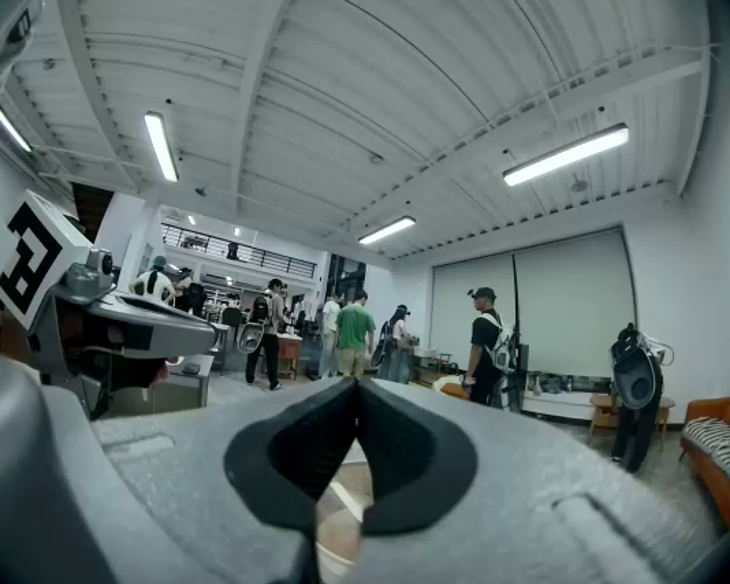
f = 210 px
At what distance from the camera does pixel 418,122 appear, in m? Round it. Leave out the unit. 1.5
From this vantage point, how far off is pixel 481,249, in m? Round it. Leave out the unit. 3.5
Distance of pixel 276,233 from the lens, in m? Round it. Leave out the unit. 4.0
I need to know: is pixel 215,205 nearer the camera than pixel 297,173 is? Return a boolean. false
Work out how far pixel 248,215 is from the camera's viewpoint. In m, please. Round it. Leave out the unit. 3.6
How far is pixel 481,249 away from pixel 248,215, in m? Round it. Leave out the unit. 4.6
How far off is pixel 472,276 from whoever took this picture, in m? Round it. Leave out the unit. 3.9
